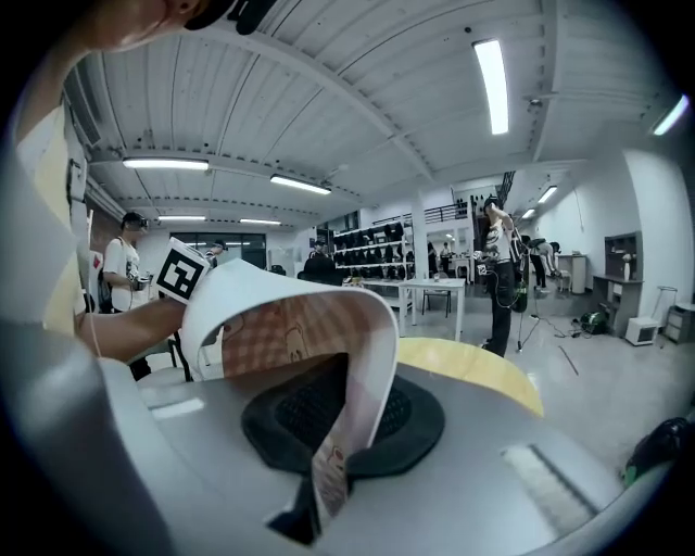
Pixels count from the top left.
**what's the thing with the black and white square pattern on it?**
it's a marker tag, the kind cameras use for tracking.

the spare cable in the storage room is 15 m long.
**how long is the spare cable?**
15 m

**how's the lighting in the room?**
it's lit by bright white tube lights on the ceiling, with a cool, greyish look overall.

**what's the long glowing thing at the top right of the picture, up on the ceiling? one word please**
light

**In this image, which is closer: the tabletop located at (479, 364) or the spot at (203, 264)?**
The spot at (203, 264).

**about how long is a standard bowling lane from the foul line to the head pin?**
it's 60 feet, or about 18.3 metres.

